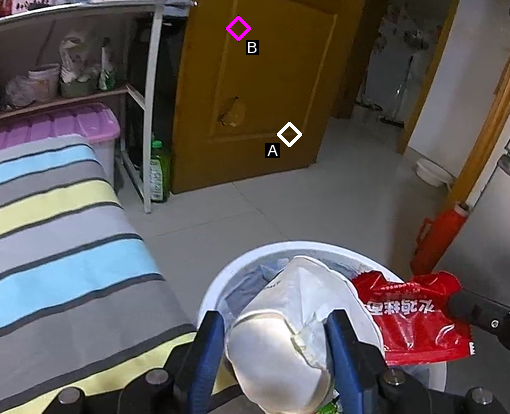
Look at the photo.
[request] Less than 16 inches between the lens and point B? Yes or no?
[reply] No
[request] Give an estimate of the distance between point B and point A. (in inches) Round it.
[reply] It's about 23 inches.
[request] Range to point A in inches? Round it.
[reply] Approximately 55 inches.
